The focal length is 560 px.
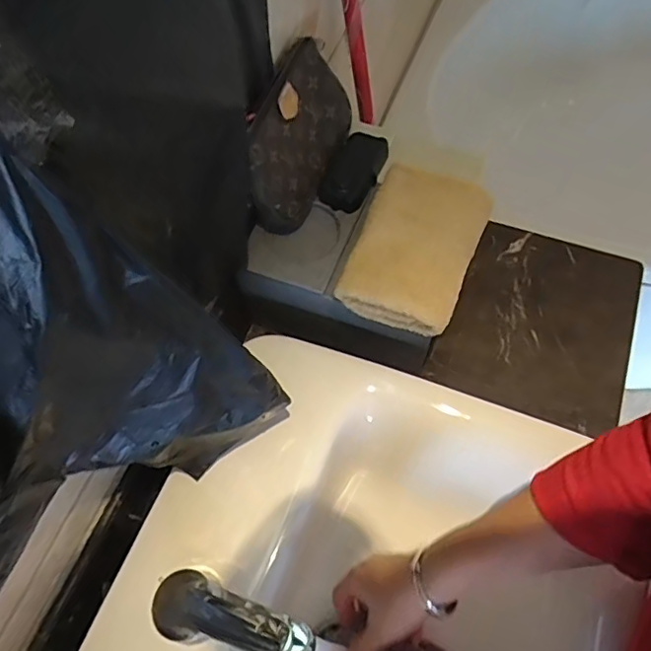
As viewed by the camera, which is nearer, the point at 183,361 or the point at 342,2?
the point at 183,361

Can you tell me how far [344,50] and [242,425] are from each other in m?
0.550

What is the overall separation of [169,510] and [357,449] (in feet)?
0.666

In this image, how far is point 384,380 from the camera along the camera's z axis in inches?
23.13

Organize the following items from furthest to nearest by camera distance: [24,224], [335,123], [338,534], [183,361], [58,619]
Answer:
1. [335,123]
2. [338,534]
3. [58,619]
4. [183,361]
5. [24,224]

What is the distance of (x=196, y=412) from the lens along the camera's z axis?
1.464 feet

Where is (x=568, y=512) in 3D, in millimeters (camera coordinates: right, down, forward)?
(167, 128, 383)

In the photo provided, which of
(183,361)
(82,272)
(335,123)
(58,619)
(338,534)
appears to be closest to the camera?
(82,272)

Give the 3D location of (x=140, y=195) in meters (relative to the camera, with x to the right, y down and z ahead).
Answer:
(-0.162, -0.114, 0.490)

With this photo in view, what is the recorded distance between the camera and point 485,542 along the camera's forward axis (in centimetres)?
42.9

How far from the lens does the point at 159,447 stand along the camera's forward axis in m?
0.446

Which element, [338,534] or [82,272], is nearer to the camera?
[82,272]

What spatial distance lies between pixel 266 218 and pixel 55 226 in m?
0.338

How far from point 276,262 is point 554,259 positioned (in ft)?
1.341

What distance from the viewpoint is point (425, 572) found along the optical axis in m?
0.456

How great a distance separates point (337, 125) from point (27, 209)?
497 millimetres

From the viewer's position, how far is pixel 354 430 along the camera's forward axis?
0.606 m

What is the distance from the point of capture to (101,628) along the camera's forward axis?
526 mm

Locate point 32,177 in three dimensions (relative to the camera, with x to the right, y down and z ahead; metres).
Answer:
(-0.135, -0.068, 0.256)

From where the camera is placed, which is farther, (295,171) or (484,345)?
(484,345)

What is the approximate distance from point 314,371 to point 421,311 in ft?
0.453

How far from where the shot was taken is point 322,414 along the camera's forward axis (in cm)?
60.8

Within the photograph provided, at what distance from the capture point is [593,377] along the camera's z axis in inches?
27.05
